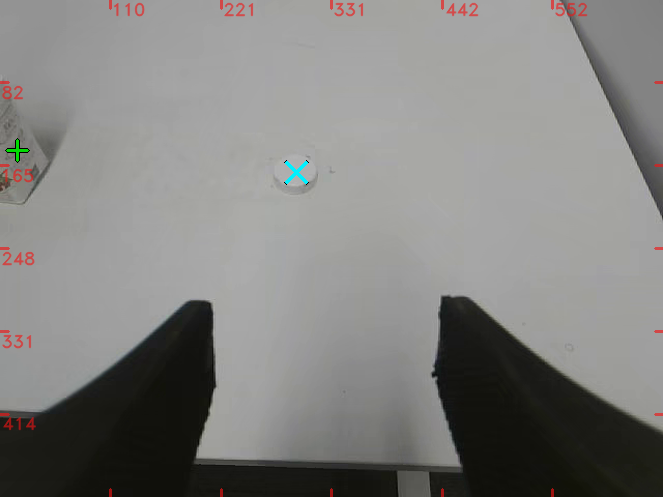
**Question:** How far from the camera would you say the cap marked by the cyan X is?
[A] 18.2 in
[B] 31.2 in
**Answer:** A

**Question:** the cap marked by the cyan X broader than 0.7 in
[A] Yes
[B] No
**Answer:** A

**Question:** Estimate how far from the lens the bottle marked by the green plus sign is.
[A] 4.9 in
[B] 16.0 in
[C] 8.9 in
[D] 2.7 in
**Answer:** B

